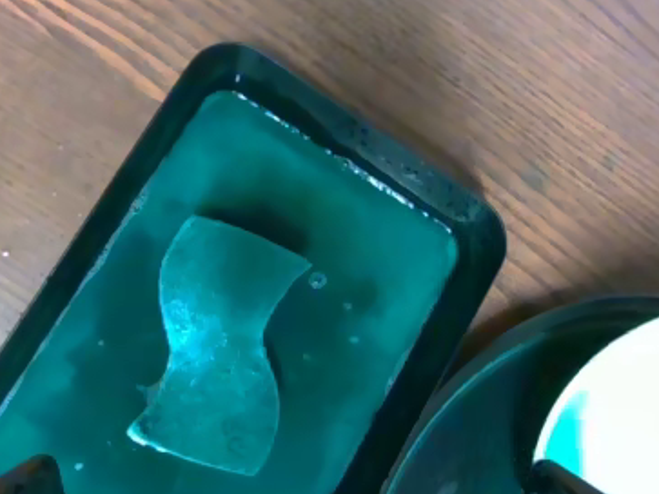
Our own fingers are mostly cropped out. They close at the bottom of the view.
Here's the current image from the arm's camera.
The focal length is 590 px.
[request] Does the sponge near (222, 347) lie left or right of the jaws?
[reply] left
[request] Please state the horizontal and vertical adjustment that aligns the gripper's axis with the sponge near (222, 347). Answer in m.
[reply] left: 0.034 metres / down: 0.084 metres
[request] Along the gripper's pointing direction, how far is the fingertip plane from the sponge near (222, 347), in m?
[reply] 0.176 metres
